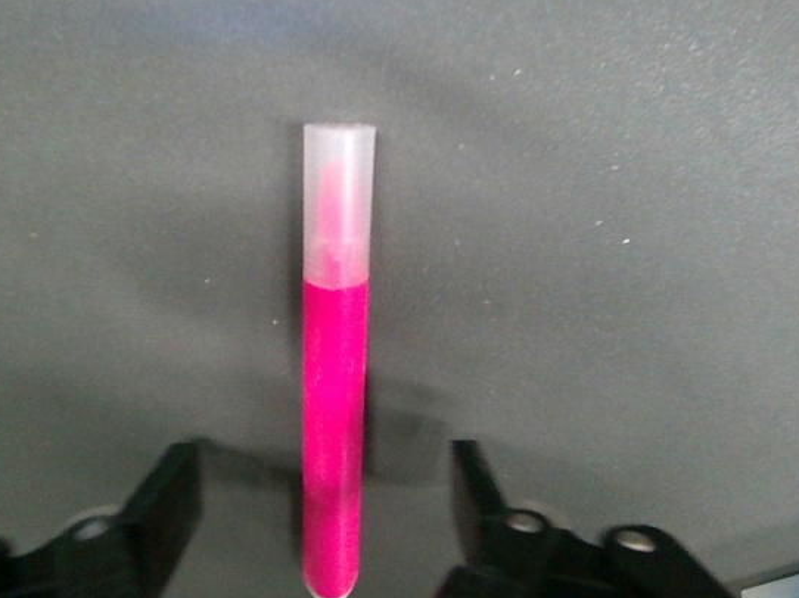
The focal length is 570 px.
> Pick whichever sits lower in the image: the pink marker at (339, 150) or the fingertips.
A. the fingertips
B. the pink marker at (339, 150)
A
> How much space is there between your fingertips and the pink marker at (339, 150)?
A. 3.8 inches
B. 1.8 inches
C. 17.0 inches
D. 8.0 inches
A
